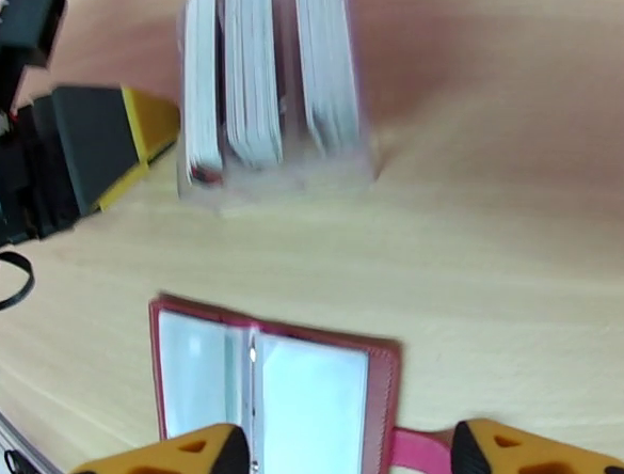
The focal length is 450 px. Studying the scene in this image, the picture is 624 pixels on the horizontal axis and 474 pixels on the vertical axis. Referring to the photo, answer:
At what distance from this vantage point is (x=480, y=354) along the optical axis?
0.592 feet

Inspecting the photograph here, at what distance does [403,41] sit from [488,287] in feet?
0.39

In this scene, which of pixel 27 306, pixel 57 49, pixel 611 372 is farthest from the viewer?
pixel 27 306

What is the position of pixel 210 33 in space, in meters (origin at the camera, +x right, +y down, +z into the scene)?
(-0.045, -0.087, 0.176)

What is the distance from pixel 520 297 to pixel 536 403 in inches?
1.93

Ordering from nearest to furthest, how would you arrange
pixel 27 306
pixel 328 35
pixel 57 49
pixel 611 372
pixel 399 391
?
1. pixel 328 35
2. pixel 611 372
3. pixel 399 391
4. pixel 57 49
5. pixel 27 306

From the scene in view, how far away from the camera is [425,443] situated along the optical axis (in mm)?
191

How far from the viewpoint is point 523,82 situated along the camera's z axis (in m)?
0.17

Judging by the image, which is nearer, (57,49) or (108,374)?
(108,374)

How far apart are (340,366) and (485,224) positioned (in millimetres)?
92

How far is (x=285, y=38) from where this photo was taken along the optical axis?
0.15m

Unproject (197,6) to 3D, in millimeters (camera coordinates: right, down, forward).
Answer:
(-54, -103, 179)

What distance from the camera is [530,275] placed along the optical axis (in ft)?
0.56

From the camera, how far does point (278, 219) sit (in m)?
0.23

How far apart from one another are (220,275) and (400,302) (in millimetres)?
102

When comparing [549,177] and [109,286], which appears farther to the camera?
[109,286]

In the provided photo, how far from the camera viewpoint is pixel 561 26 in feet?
0.52

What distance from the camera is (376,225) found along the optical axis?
20.2 cm

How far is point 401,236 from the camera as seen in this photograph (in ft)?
0.65

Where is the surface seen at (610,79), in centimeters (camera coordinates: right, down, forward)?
(12.6, -6.6, 14.9)

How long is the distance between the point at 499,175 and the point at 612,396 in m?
0.11

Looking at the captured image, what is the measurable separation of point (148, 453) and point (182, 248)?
0.19 m

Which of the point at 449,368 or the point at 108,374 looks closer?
the point at 449,368
